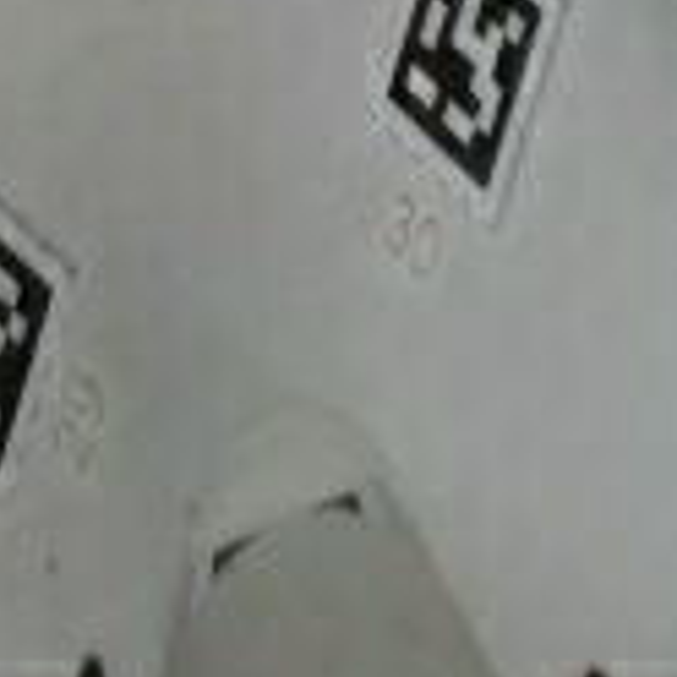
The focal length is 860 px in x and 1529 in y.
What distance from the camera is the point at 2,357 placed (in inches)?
5.84

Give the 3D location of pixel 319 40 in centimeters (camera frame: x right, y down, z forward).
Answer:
(-0.3, -3.0, 15.3)

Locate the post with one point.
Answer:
(346, 657)

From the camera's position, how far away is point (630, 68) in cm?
16.0

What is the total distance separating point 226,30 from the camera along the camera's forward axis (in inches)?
5.93

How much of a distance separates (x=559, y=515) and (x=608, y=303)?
0.078 ft

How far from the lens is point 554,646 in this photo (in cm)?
16.4

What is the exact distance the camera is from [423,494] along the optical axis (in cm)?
16.0

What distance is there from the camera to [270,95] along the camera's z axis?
15.2cm

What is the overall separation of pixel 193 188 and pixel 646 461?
0.290 ft

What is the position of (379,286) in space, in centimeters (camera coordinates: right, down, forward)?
(0.7, -0.5, 15.7)

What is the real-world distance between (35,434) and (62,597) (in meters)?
0.017

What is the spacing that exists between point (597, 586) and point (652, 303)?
0.103ft

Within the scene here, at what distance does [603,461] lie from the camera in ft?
0.537

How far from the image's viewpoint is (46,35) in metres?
0.147
